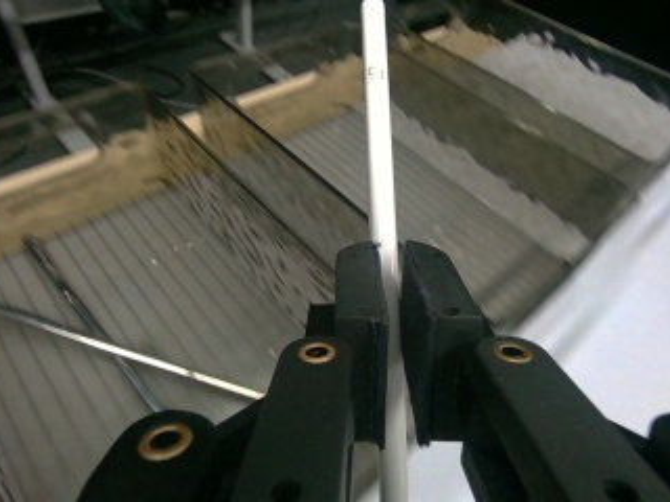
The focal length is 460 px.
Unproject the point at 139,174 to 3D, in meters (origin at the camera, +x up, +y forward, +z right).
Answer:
(0.054, 0.324, -0.138)

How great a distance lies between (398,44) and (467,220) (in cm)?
15.7

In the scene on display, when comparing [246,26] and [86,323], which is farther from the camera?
[246,26]

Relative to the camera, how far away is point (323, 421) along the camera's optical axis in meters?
0.06

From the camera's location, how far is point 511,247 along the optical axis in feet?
1.08

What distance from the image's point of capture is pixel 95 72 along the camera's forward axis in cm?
161.1

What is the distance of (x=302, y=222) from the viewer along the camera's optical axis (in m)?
0.28

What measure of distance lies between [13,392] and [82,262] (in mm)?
84

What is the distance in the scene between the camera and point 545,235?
0.33 m

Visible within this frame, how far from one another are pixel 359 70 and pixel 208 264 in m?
0.23

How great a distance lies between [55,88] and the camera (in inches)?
60.07

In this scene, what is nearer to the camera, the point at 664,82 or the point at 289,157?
the point at 289,157

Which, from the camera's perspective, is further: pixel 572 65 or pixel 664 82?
pixel 572 65

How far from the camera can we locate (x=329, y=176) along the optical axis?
362mm

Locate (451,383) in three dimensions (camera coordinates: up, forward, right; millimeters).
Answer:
(-23, 78, 20)

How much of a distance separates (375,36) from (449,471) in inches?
8.02

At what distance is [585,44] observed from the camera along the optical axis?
0.42 meters

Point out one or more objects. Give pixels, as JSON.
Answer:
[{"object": "long white chopstick", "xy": [380, 170]}]
